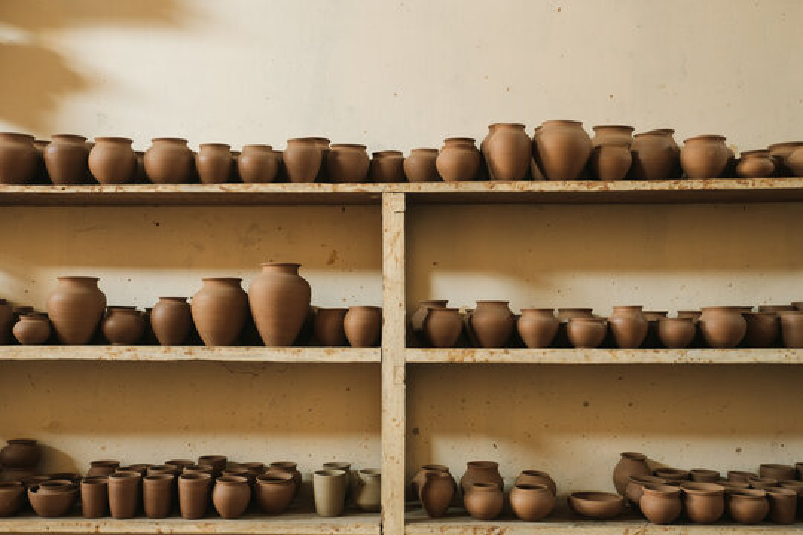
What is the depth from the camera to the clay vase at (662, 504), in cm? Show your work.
Edge pixels: (638, 503), (681, 503)
Physical span parallel to the image plane ≈ 16.6 cm
Span in pixels = 681 − 638 = 43 px
Focal length ≈ 650 px
Depth = focal length × physical span / span in pixels = 650 × 16.6 / 43 = 250.9 cm
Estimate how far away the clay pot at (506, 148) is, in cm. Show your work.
Edge pixels: (506, 123), (506, 181)
Physical span parallel to the image plane ≈ 23.7 cm
Span in pixels = 181 − 123 = 58 px
Depth = focal length × physical span / span in pixels = 650 × 23.7 / 58 = 265.6 cm
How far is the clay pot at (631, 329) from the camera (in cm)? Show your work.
Edge pixels: (628, 305), (628, 348)
Physical span parallel to the image plane ≈ 17.5 cm
Span in pixels = 348 − 305 = 43 px
Depth = focal length × physical span / span in pixels = 650 × 17.5 / 43 = 264.5 cm
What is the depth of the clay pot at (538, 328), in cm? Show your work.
Edge pixels: (516, 327), (559, 327)
Physical span parallel to the image plane ≈ 17.2 cm
Span in pixels = 559 − 516 = 43 px
Depth = focal length × physical span / span in pixels = 650 × 17.2 / 43 = 260.0 cm
